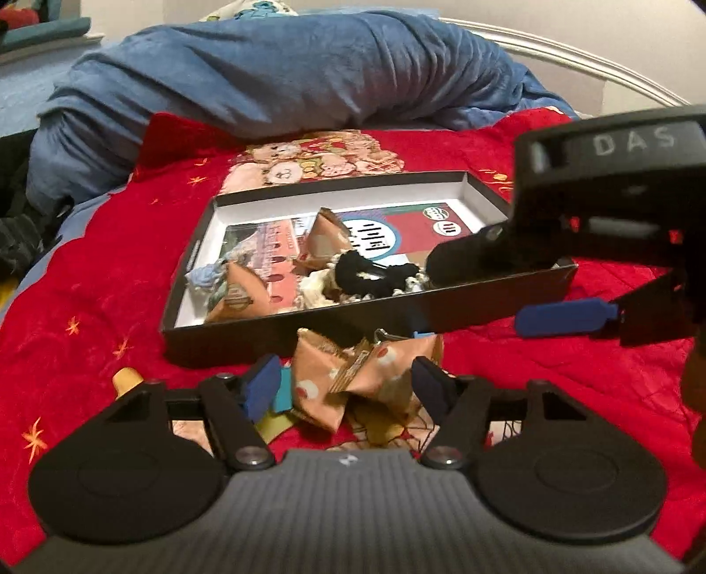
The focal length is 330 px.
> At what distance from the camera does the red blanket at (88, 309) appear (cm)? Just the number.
24.4
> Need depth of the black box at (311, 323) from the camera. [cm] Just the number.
20.5
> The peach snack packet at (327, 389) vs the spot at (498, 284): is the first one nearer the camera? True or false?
true
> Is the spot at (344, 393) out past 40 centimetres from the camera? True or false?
false
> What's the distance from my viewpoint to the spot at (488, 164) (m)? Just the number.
0.512
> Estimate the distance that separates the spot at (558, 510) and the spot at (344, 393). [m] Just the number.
0.148
